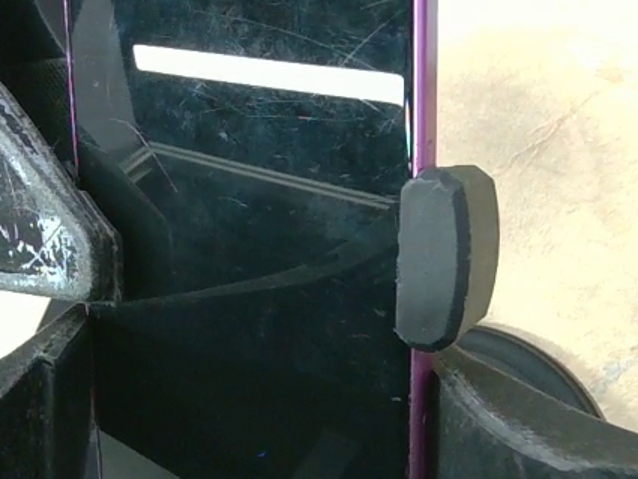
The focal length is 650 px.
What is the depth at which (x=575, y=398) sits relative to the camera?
0.241 m

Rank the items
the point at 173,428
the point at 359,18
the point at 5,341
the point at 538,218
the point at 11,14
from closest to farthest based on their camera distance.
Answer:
the point at 359,18
the point at 173,428
the point at 11,14
the point at 538,218
the point at 5,341

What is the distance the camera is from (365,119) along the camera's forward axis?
9.8 cm

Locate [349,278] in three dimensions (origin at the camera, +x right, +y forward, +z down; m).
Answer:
(0.004, 0.102, 0.006)

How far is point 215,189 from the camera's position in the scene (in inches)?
4.31

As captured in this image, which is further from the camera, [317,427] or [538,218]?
[538,218]

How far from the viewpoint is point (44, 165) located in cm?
11.9

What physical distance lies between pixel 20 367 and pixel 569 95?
0.251 metres

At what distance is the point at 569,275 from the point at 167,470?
0.193 meters

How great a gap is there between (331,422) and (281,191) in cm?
3.8

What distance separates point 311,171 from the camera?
0.103 metres

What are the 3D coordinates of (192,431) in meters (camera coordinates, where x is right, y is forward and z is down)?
(-0.023, 0.116, 0.035)

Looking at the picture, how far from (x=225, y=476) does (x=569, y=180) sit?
20.8cm

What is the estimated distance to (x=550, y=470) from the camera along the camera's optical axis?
68 millimetres

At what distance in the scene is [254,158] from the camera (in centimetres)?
10.6

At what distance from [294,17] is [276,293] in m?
0.044

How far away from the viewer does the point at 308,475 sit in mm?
107

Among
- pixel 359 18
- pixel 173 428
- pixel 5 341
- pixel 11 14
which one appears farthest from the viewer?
pixel 5 341

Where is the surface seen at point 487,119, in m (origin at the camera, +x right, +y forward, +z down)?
(0.073, 0.297, -0.053)

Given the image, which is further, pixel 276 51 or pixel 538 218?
pixel 538 218

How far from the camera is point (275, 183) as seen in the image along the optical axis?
0.346 ft

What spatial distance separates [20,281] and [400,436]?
0.257 feet

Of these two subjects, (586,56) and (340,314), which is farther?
(586,56)
